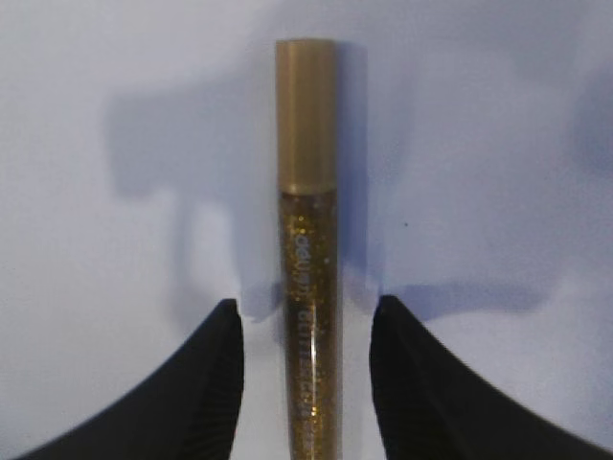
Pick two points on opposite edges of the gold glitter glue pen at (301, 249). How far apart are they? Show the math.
Physical size ≈ 1.3 cm
Edge pixels: (282, 250), (336, 249)
Size in pixels = √((336 - 282)² + (250 - 249)²) = 54 px
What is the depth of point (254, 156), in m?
0.117
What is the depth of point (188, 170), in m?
0.122
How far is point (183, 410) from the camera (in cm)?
7.2
